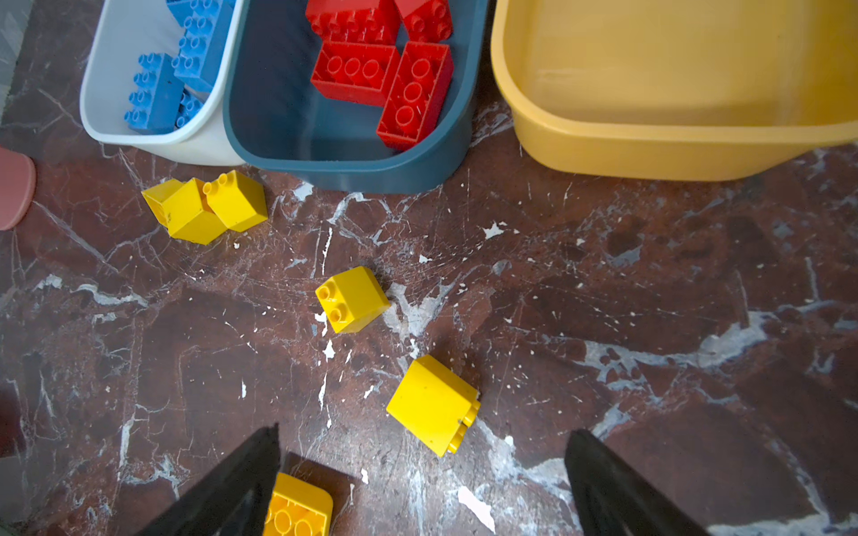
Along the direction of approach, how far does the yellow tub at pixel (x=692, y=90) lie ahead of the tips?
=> Around 13.6 centimetres
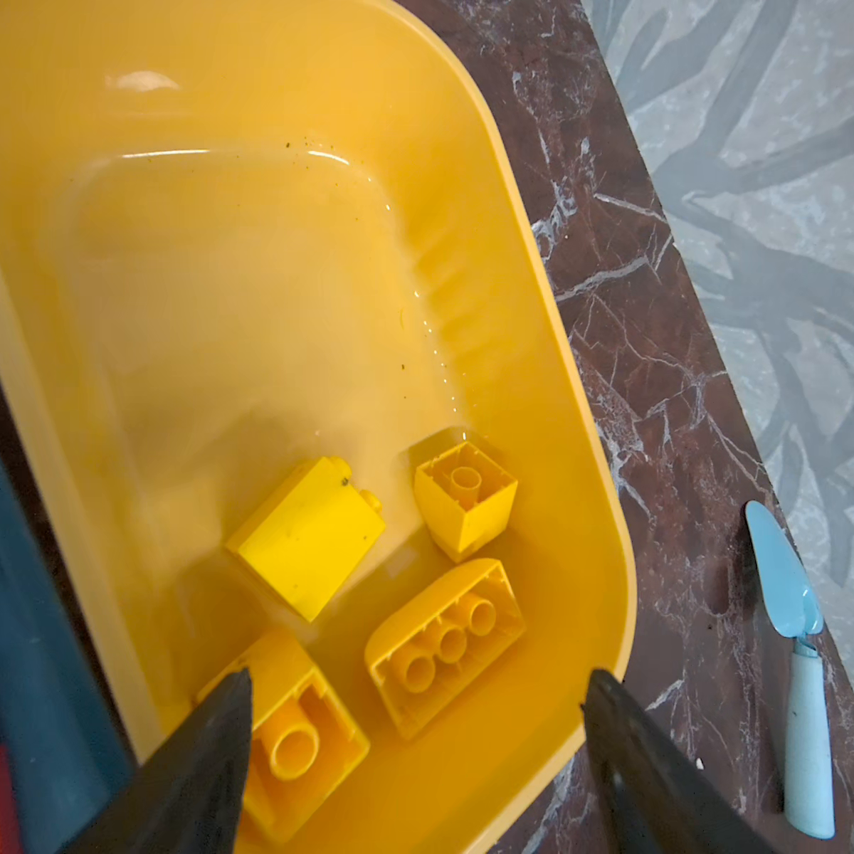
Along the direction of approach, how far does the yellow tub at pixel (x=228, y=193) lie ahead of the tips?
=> Around 14.2 centimetres
